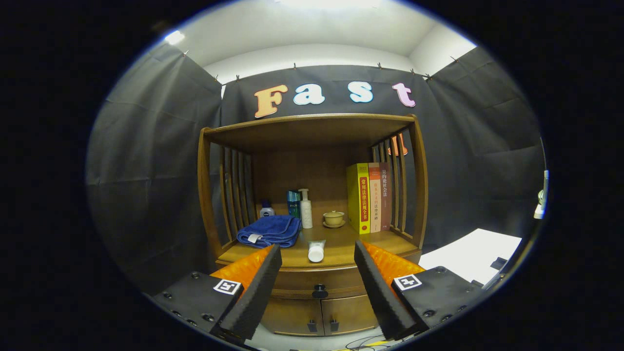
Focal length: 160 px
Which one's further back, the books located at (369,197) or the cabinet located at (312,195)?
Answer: cabinet
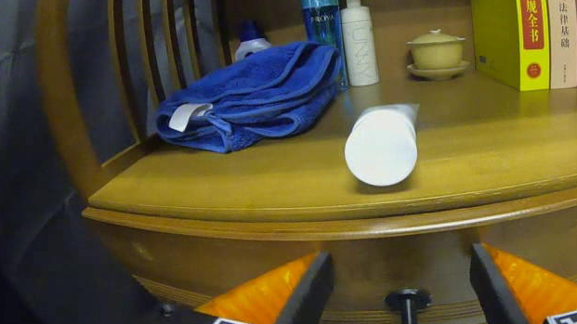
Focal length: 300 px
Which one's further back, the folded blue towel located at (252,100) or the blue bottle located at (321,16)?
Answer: blue bottle
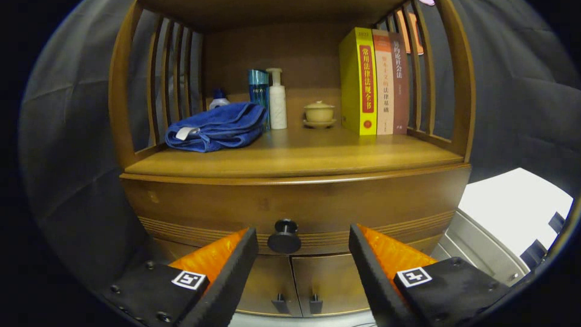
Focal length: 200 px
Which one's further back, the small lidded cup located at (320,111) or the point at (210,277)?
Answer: small lidded cup located at (320,111)
